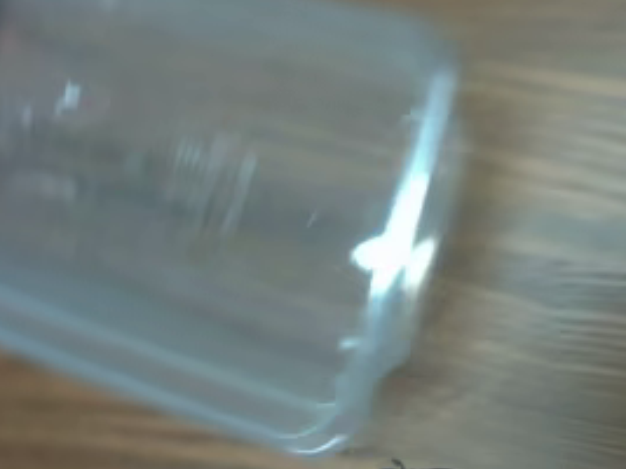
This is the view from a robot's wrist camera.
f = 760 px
Q: Pixel 247,19 vs pixel 509,434, which is nearer the lens?
A: pixel 509,434
Q: Checking: how far is pixel 249,125 from my camera right now? Use cm. No need to be exact.
A: about 34 cm
Q: What's the range from the camera to pixel 610,460? Use cm. No need to be exact.
A: about 28 cm
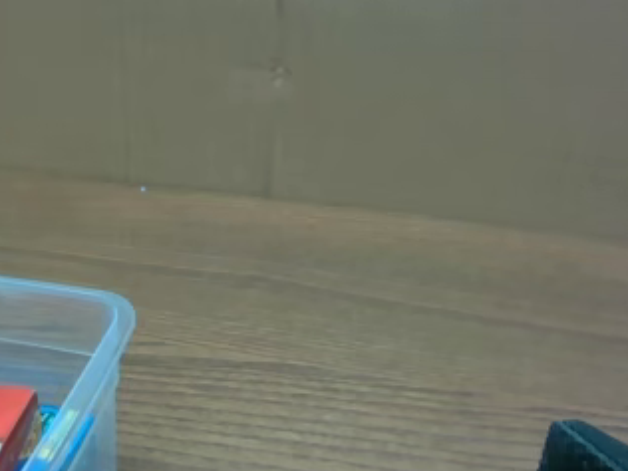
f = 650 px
Q: The container located at 100,386 vs pixel 318,136, which is nearer the lens?
A: the container located at 100,386
Q: Checking: how far is the brown cardboard wall located at 388,24 from my camera right now? Use cm. No need to be exact.
A: about 56 cm
Q: What's the range from the camera to pixel 307,100? Use cm. No need to be exact.
A: about 60 cm
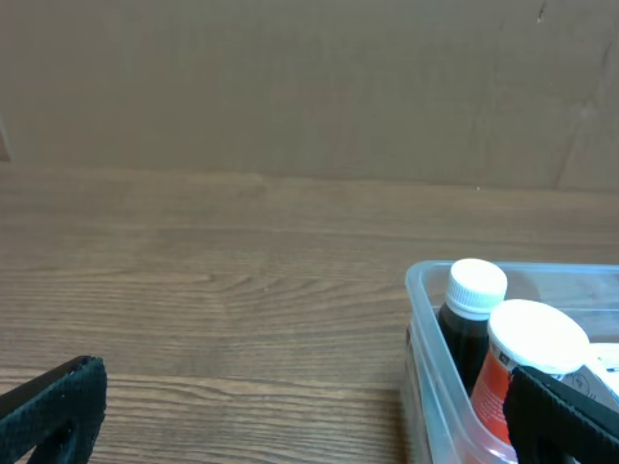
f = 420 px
Q: The container located at 426,338 vs pixel 195,289, which is nearer the lens?
A: the container located at 426,338
Q: Checking: how far is pixel 373,70 from my camera right now? Use cm. No need to be exact.
A: about 54 cm
Q: What's the range from the camera to pixel 145,309? Use cm. No need to be exact.
A: about 35 cm
